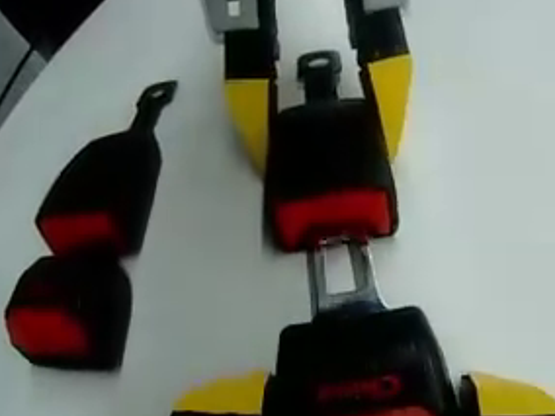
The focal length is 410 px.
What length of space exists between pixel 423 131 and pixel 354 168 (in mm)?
68

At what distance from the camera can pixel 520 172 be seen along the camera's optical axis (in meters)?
0.164

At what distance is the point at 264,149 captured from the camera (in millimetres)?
189

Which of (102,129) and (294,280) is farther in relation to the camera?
(102,129)

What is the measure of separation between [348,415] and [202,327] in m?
0.071

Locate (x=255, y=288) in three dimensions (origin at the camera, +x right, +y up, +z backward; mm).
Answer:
(-9, -31, -157)

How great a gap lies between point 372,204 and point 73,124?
246 mm

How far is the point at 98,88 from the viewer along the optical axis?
0.318 metres

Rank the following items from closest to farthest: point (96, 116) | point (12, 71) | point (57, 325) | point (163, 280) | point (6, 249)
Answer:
point (57, 325), point (163, 280), point (6, 249), point (96, 116), point (12, 71)

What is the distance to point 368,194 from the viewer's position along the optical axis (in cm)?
14.5

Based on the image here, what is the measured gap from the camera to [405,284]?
14.3 cm

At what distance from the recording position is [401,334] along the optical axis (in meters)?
0.112

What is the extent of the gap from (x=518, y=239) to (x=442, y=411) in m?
0.083

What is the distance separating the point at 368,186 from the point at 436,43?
17.2cm

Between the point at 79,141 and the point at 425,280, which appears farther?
the point at 79,141

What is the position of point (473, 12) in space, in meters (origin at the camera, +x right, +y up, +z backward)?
(0.156, 0.163, -0.285)

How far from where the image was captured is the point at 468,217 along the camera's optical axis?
156 mm

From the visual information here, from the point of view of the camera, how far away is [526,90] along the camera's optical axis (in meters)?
0.203

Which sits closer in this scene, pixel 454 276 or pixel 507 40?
pixel 454 276

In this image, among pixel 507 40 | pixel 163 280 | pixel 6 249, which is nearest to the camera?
pixel 163 280

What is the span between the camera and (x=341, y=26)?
0.298 metres

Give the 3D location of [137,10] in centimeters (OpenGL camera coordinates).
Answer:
(-18.6, 24.4, -46.0)

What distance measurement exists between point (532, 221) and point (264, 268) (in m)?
0.111
